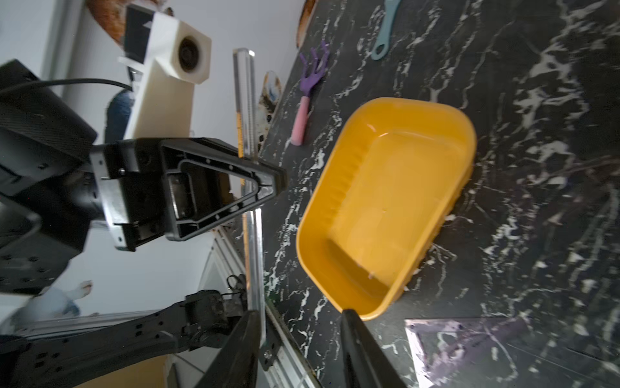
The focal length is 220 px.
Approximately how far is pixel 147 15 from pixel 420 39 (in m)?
0.367

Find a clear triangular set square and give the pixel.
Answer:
(470, 347)

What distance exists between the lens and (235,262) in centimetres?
60.3

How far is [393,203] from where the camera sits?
0.315 meters

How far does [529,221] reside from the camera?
21.5 cm

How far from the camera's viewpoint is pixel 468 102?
0.275 m

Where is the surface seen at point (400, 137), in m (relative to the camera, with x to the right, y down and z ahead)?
(0.151, -0.082, 0.326)

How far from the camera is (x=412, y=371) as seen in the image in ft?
0.851

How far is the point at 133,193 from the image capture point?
0.146 meters

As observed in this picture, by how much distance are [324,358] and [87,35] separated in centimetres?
70.0

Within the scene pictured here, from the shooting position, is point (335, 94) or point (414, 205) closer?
point (414, 205)

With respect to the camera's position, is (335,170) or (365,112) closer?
(365,112)

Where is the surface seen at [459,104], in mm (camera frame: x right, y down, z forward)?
(206, -111, 281)

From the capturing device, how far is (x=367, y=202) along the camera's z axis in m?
0.347

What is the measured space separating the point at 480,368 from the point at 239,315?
394 millimetres

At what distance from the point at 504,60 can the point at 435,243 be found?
0.714 ft

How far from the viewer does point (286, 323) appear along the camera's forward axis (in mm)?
424

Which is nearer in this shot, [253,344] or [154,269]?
[253,344]
